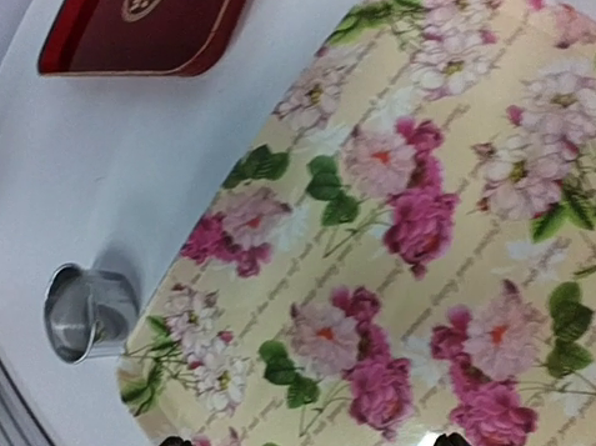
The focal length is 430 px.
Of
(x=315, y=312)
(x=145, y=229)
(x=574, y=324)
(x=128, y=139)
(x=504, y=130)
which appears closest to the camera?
(x=574, y=324)

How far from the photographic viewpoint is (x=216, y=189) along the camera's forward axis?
23.0 cm

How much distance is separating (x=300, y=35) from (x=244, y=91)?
0.145 ft

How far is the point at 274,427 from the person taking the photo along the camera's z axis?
188 mm

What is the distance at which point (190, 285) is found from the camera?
223 mm

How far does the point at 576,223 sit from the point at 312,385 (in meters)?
0.13

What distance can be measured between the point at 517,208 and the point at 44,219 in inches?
13.40

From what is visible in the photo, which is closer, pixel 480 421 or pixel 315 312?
pixel 480 421

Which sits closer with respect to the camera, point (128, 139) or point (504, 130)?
point (504, 130)

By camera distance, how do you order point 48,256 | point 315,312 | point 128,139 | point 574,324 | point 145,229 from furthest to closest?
point 48,256 → point 128,139 → point 145,229 → point 315,312 → point 574,324

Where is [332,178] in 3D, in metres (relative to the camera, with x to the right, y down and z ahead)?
(0.016, -0.021, 0.195)

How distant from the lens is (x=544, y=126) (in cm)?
15.3

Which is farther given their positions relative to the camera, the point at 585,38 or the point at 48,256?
the point at 48,256

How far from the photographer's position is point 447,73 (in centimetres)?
17.7

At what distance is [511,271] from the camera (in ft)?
0.49

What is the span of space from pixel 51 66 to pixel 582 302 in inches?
16.99

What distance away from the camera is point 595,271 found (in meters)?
0.14

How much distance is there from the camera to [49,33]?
340 mm

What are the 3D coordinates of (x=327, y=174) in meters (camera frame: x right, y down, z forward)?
(0.014, -0.022, 0.196)

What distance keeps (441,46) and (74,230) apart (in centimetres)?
27.2

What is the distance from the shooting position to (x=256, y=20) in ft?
0.79

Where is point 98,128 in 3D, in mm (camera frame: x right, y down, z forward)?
(-152, -73, 298)

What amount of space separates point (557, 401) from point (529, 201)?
3.13 inches
